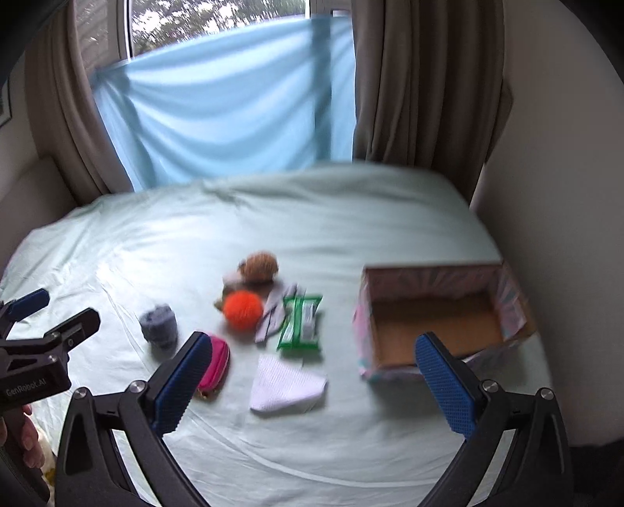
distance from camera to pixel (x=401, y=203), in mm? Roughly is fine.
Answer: about 650 millimeters
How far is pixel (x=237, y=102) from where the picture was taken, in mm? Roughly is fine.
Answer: about 782 millimeters
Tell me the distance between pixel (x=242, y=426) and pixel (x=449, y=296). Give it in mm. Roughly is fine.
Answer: about 460 millimeters
